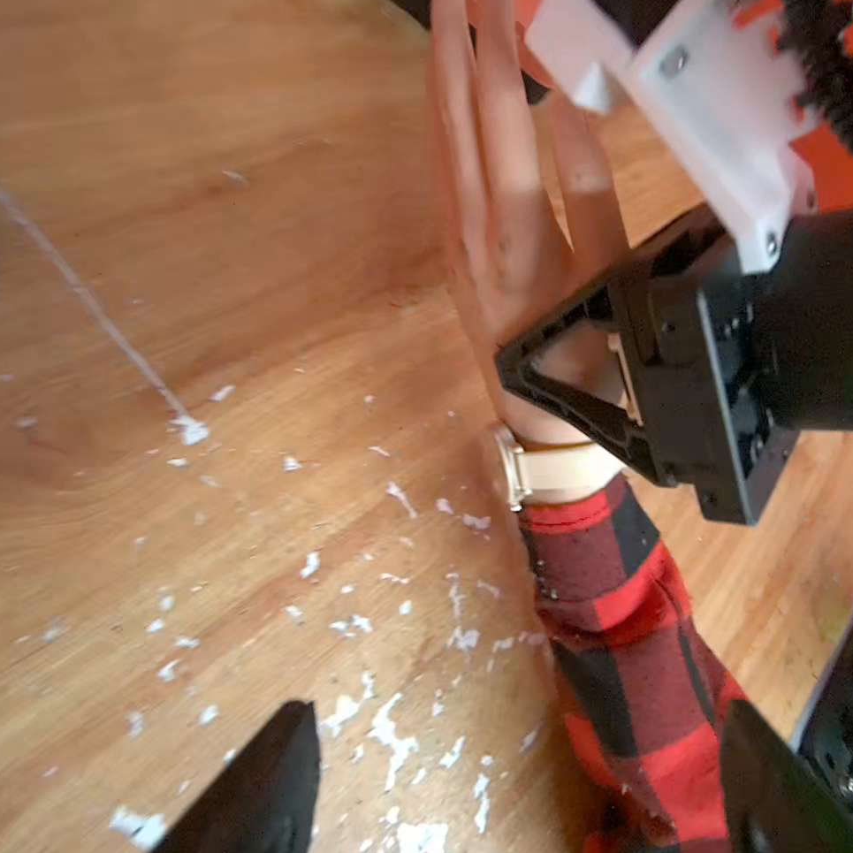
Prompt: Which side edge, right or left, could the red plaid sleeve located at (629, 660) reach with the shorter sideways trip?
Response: Right

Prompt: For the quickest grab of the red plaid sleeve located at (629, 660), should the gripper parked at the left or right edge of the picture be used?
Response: Right

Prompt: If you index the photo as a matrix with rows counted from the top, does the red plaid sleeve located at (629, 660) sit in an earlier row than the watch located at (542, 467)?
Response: No

